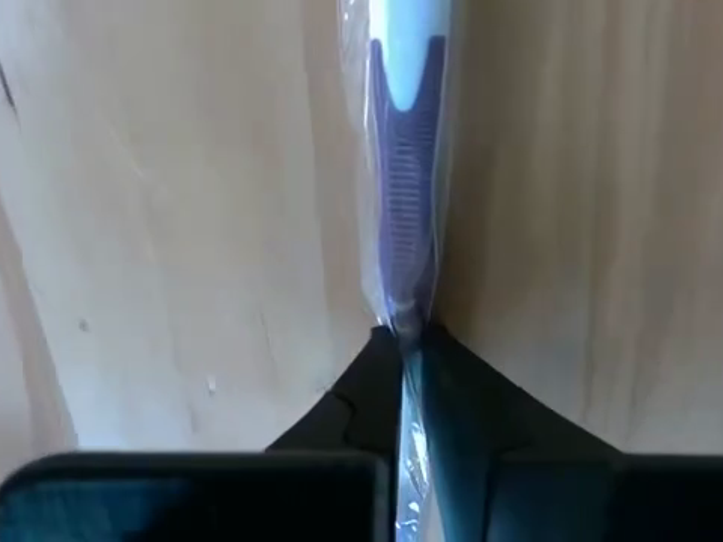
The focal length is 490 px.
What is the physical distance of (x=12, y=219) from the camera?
88 mm

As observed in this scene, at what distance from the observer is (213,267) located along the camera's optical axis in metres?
0.083

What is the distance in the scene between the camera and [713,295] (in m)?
0.068

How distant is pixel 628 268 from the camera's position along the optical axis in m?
0.069

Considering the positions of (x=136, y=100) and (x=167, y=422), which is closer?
(x=136, y=100)

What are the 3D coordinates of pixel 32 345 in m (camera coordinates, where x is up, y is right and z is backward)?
(-0.016, -0.069, -0.101)

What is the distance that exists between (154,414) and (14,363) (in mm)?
33

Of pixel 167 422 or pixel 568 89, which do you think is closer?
pixel 568 89

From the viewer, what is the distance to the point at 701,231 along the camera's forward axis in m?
0.065

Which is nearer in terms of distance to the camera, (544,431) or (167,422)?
(544,431)

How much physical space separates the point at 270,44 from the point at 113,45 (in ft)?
0.079

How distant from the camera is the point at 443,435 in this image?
0.262ft

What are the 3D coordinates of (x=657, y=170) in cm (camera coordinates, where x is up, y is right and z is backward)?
(1.3, 3.9, -6.3)

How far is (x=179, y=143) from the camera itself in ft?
0.246

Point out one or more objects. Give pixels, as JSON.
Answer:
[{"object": "wrapped toothbrush", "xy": [402, 179]}]

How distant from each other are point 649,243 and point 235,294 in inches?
2.55

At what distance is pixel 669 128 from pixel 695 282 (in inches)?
0.88

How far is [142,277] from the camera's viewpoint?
0.287 feet
